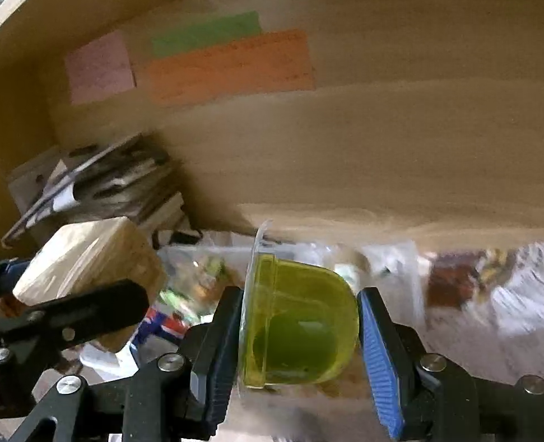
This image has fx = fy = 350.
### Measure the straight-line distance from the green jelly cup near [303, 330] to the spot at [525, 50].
The distance is about 12.1in.

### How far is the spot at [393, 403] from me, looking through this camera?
About 2.7in from the camera.

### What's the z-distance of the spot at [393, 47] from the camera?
The spot at [393, 47] sits about 10.8in away.

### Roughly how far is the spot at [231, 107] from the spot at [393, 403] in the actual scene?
I get 14.0in.

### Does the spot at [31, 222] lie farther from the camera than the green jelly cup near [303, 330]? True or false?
true

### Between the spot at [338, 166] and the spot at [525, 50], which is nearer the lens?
The nearer one is the spot at [525, 50].

